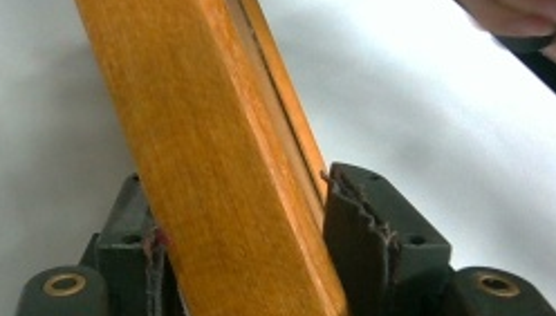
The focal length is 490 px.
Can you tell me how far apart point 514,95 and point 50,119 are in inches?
12.61

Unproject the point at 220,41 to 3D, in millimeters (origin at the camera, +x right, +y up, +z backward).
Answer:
(-10, 19, -80)

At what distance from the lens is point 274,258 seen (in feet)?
0.256

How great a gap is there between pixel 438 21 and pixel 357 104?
15.0cm

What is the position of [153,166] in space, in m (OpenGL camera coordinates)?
(-0.021, -0.001, -0.079)

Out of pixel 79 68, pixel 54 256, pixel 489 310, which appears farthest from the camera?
pixel 79 68

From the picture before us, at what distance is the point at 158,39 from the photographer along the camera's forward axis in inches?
3.16

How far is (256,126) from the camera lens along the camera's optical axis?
0.079 metres

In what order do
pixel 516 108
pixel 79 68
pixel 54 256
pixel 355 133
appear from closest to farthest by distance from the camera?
pixel 54 256, pixel 79 68, pixel 355 133, pixel 516 108

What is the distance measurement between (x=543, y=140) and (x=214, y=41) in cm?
33.2

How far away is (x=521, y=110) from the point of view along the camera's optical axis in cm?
36.2

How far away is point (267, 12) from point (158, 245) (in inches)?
8.66

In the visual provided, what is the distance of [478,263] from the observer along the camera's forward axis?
0.246 metres

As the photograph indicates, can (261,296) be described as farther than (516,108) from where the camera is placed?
No

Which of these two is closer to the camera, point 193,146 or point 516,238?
point 193,146

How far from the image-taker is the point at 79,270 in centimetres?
7.0

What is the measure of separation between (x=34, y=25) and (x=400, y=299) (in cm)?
17.7

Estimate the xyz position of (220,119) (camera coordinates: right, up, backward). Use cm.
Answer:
(-0.9, 0.6, -7.9)

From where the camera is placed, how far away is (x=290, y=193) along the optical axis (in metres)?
0.081

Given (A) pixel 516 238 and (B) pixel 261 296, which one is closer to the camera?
(B) pixel 261 296

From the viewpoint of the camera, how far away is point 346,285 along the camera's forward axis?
93 millimetres

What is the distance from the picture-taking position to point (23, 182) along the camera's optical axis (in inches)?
5.86

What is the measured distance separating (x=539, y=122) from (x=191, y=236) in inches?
13.68
